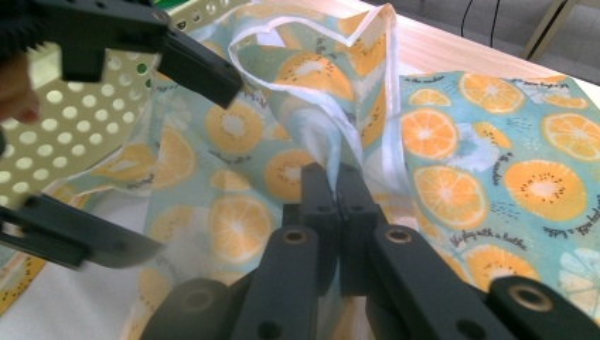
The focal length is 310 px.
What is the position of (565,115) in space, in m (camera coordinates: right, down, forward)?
(0.212, -0.043, 0.244)

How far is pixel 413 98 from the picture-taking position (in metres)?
0.260

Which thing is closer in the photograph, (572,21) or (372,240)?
(372,240)

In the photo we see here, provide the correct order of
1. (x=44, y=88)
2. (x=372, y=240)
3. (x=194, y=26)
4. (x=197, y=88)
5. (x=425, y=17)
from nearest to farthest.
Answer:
1. (x=372, y=240)
2. (x=197, y=88)
3. (x=44, y=88)
4. (x=194, y=26)
5. (x=425, y=17)

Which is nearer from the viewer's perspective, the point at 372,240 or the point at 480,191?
the point at 372,240

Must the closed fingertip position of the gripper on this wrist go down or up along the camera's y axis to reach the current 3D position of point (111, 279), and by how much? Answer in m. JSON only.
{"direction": "down", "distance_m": 0.066}

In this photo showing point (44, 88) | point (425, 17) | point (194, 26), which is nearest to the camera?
point (44, 88)

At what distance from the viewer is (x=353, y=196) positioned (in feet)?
0.285

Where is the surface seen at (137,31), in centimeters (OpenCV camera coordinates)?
(-7.1, -6.1, 13.5)

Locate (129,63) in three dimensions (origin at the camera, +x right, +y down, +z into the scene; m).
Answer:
(-0.128, -0.080, 0.230)

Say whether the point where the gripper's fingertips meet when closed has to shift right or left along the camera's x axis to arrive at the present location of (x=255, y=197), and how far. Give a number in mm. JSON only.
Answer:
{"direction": "left", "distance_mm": 41}

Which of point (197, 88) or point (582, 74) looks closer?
point (197, 88)

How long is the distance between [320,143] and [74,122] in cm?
20.1

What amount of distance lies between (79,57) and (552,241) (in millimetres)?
276

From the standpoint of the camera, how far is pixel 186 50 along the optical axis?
0.137 m

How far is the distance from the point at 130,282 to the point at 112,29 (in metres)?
0.153

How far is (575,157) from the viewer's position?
0.219 m

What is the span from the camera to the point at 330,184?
95 millimetres

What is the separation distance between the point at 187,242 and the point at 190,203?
26mm

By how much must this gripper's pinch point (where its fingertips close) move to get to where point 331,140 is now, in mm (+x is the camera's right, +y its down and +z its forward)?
(4, -18, 14)

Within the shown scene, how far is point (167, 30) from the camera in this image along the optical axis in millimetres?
136

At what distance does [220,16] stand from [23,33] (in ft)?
0.572

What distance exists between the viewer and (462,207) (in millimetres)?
206

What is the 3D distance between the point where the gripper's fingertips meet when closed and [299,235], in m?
0.043

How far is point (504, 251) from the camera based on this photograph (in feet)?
0.614

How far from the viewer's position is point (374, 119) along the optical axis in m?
0.150

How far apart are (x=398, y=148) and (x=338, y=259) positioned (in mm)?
67
